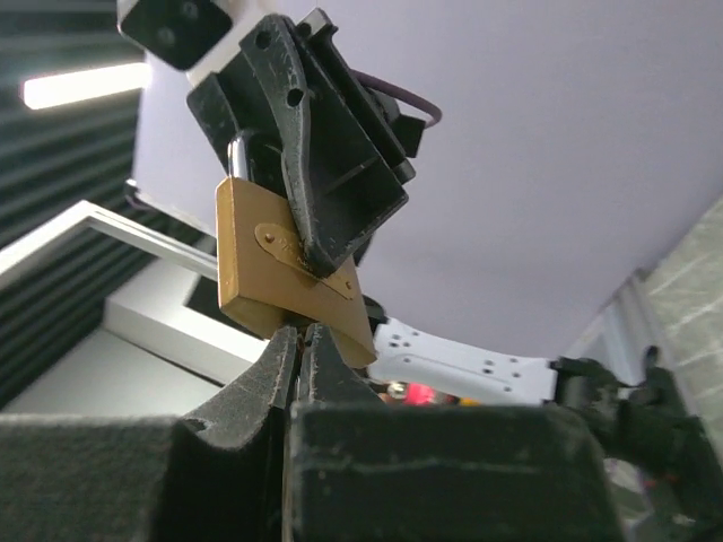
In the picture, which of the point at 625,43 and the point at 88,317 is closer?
the point at 625,43

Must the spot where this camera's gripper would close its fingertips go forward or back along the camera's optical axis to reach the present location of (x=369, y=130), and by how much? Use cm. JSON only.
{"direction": "forward", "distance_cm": 7.8}

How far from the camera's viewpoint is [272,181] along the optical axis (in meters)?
0.204

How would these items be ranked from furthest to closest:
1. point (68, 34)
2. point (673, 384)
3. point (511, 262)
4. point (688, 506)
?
1. point (68, 34)
2. point (511, 262)
3. point (673, 384)
4. point (688, 506)

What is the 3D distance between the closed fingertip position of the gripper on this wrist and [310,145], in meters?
0.088

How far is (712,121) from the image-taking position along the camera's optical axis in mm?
632

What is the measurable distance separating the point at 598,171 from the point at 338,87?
0.579m

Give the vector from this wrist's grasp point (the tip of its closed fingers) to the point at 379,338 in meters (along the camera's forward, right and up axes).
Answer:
(0.414, 0.035, -0.059)

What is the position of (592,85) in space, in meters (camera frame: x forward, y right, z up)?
(0.638, 0.292, 0.236)

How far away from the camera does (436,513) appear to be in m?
0.030

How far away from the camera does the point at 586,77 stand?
2.085ft

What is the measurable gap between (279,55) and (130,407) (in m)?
3.594

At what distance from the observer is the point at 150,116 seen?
0.876m

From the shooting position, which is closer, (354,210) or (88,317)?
(354,210)

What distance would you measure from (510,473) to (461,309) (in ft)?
2.795

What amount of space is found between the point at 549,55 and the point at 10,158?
8.293ft

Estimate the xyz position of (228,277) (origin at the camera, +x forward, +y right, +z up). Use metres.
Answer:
(0.131, -0.036, -0.002)

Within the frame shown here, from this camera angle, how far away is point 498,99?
26.44 inches

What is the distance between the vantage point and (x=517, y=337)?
0.869 meters

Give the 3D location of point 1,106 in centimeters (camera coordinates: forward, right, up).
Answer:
(205.9, -160.9, 73.5)

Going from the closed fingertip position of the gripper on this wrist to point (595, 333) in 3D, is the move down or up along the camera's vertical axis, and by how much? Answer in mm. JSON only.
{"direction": "down", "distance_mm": 81}

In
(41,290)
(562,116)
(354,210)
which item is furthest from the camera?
(41,290)

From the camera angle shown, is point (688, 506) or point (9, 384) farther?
point (9, 384)

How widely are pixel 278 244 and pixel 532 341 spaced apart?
31.23 inches

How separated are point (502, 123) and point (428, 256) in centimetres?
24.1

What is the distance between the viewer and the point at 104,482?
0.030 m

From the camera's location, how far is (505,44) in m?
0.635
